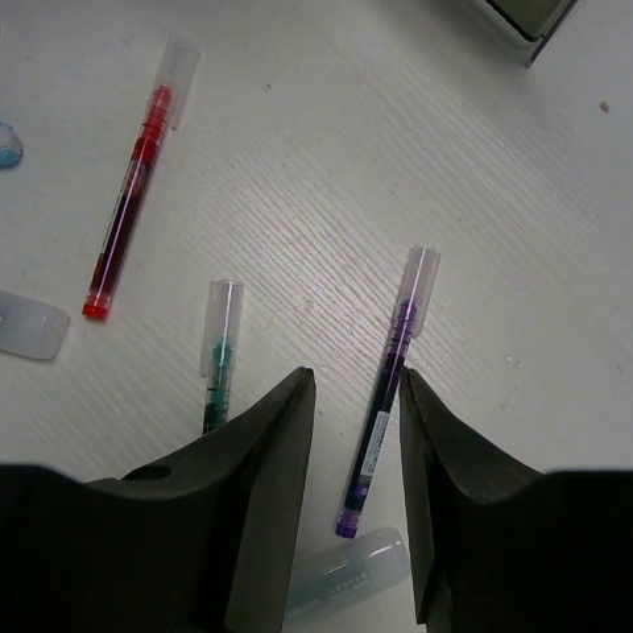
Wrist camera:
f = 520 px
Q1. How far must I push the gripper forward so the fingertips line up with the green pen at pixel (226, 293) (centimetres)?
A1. 7.9 centimetres more.

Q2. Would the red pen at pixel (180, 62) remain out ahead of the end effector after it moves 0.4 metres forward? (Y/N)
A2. N

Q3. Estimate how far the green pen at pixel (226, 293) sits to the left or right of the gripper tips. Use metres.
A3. My estimate is 0.064 metres left.

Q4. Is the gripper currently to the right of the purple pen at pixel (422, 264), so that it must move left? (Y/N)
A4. N

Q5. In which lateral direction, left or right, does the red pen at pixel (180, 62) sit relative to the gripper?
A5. Left, judging by the image.

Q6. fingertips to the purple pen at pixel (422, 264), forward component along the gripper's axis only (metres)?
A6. About 0.105 metres along the axis.

